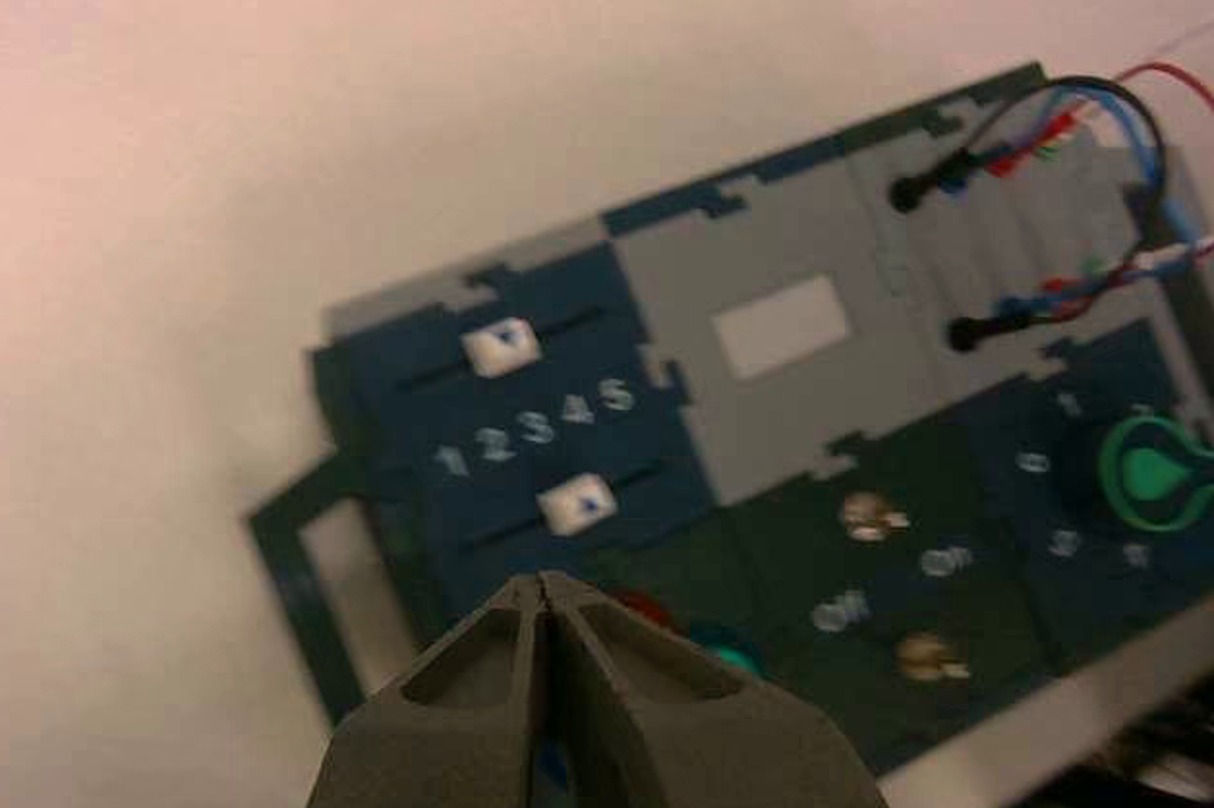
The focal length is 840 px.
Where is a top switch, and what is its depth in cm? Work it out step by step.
Position in the image: (503, 345)
Endpoints: (470, 359), (533, 334)
Apparent size = √((533 - 470)² + (359 - 334)²) = 68 px
Physical size ≈ 2.1 cm
Distance = focal length × physical size / apparent size = 840 × 2.1 / 68 = 25.9 cm
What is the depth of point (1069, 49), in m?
0.418
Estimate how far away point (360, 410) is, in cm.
26.4
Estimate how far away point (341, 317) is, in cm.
26.7
